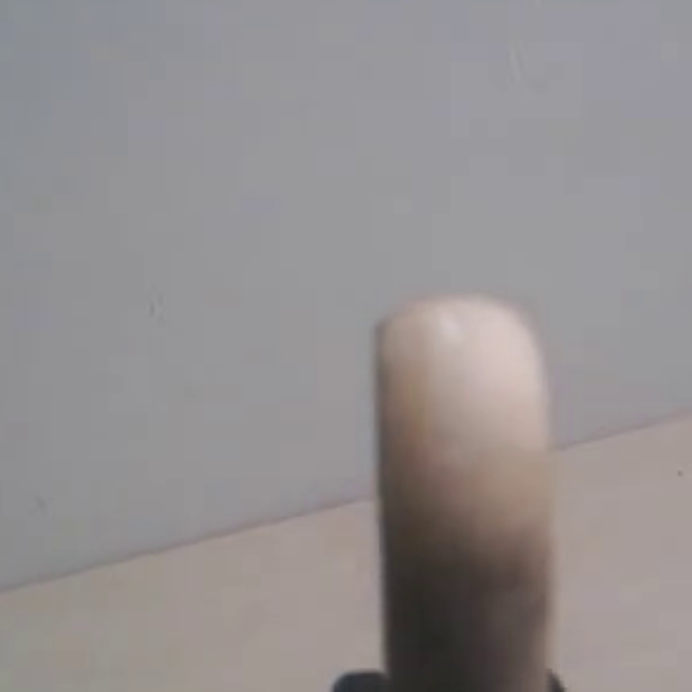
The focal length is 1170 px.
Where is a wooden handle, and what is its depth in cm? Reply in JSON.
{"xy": [465, 456], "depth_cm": 7.3}
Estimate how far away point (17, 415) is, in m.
0.552
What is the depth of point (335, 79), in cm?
47.4
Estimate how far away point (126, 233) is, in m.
0.506
